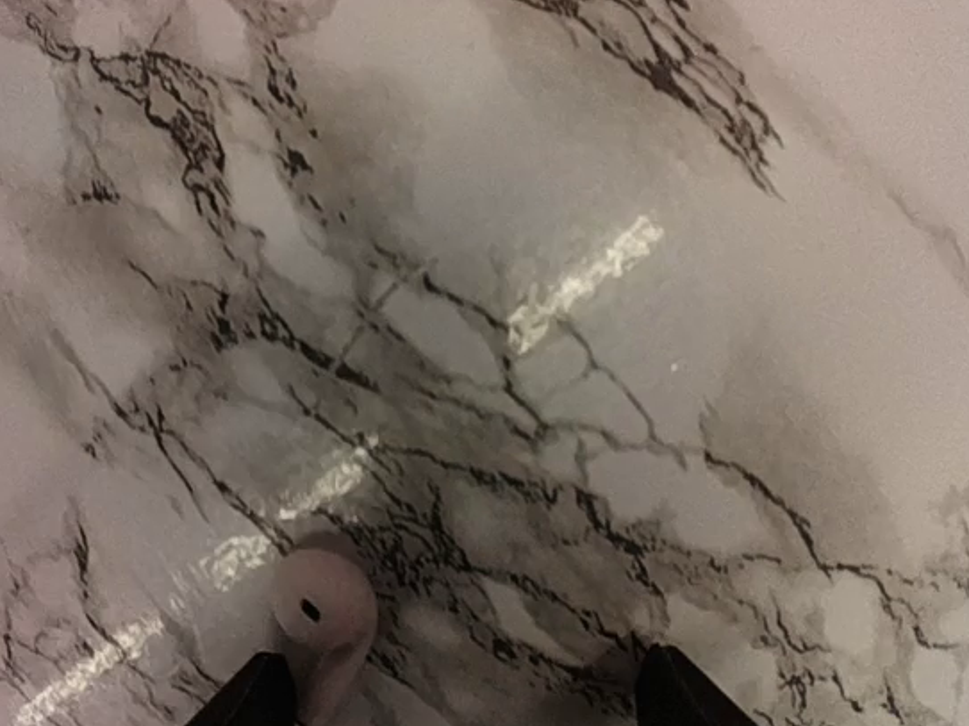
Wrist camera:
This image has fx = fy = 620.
What lateral offset separates the small white earbud from the gripper's fingertips in metres?
About 0.023 meters left.

vertical distance from gripper axis to the small white earbud (end-effector frame) in metres?
Jog 0.014 meters up.

